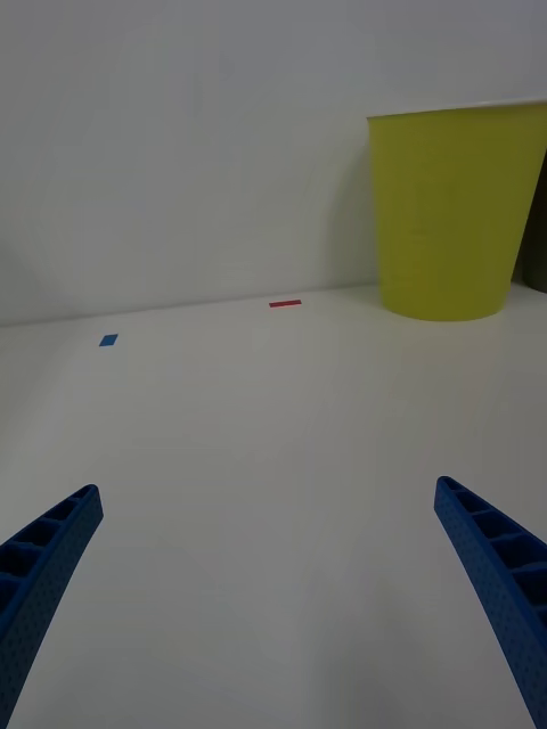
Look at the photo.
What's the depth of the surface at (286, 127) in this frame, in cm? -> 57 centimeters.
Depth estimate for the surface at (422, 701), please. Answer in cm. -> 18 centimeters.
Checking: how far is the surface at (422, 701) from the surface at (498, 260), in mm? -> 462 millimeters.
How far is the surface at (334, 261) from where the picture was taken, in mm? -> 668 millimeters.
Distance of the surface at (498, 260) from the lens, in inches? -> 20 inches.
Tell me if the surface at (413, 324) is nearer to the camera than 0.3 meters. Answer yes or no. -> No.
